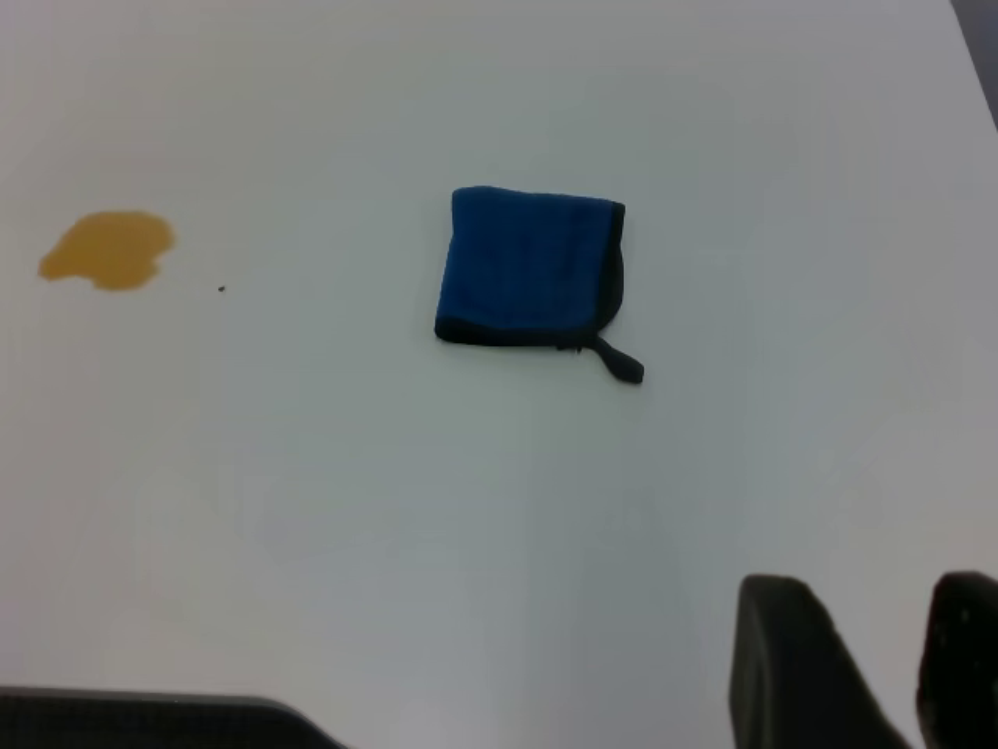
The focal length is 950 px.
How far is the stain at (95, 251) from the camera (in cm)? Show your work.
Real size: about 7.1 cm
Edge pixels: (52, 251), (167, 251)
Size in pixels = 167 - 52 = 115 px
Distance from the camera = focal length * real size / size in pixels = 950 * 7.1 / 115 = 58.7 cm
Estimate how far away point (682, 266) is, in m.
0.59
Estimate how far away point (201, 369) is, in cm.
55.3
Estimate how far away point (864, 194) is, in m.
0.63
